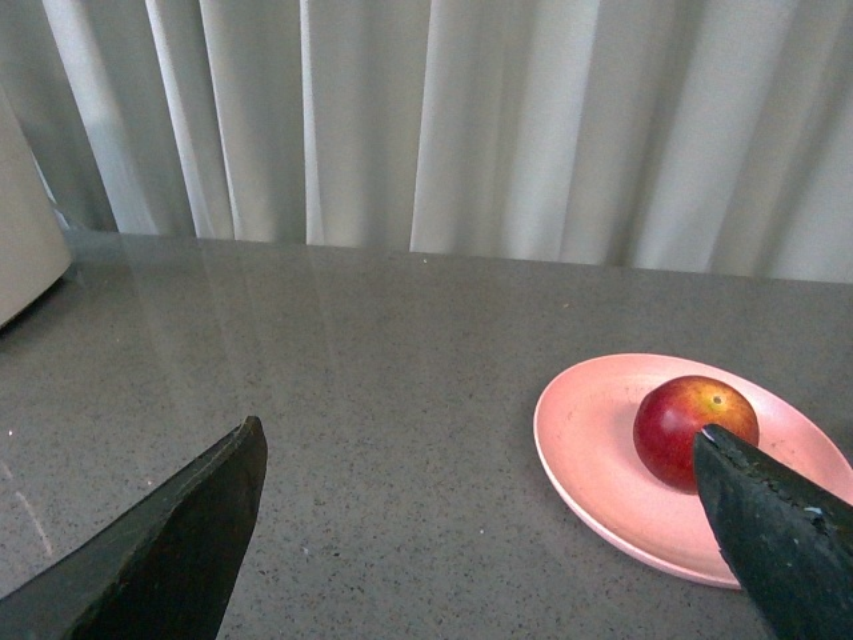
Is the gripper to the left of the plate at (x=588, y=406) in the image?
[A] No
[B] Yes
[B] Yes
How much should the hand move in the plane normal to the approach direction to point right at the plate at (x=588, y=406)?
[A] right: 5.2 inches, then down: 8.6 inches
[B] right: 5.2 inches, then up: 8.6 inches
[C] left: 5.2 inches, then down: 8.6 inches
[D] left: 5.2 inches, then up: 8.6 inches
[A] right: 5.2 inches, then down: 8.6 inches
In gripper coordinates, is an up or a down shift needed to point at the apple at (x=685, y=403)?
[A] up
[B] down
[B] down
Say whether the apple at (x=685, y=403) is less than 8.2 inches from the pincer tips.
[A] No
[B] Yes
[A] No
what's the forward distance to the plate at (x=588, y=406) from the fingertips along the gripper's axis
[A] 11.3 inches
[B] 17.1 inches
[A] 11.3 inches
